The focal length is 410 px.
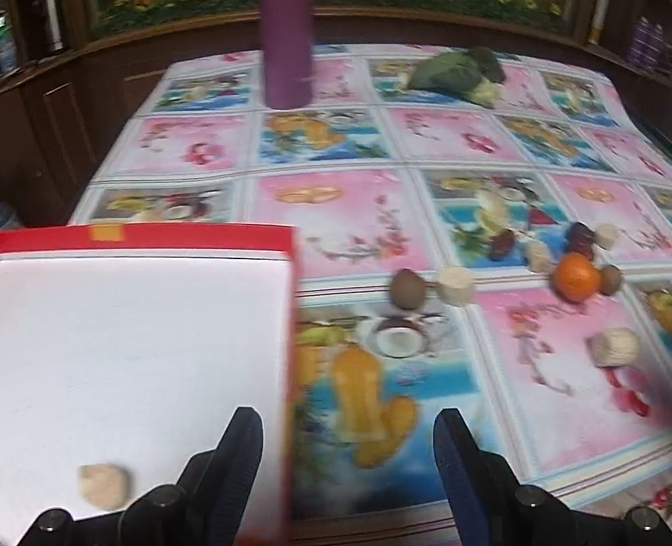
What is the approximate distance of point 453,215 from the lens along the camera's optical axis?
1.033ft

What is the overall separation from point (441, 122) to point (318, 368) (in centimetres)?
34.3

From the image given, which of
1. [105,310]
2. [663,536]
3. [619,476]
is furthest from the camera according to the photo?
[105,310]

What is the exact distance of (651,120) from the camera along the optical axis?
1.183 meters

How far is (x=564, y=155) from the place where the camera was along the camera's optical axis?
1.343 ft

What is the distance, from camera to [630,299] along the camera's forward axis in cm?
25.5

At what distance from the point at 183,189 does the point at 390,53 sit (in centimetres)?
40.2

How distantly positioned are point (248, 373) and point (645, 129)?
737mm

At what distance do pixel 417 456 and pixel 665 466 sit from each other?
158 millimetres

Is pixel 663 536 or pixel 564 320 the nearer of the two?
pixel 663 536

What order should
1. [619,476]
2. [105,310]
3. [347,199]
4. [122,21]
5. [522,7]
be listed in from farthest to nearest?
[522,7], [122,21], [347,199], [105,310], [619,476]

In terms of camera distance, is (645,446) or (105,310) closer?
(645,446)

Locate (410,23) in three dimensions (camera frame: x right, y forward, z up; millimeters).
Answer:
(228, 1119, 804)

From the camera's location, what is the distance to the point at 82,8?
3.121 ft

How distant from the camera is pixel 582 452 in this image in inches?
6.91

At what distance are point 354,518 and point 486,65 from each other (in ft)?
1.762

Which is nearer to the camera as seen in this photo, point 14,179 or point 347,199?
point 347,199

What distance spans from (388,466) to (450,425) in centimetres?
9.0

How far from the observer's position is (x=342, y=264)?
0.901ft

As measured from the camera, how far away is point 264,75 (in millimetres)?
436

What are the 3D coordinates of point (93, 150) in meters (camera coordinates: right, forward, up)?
(-0.899, 1.281, 0.475)

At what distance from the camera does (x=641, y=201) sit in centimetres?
35.9

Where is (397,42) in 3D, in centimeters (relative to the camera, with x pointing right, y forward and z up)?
(19.1, 117.1, 75.4)
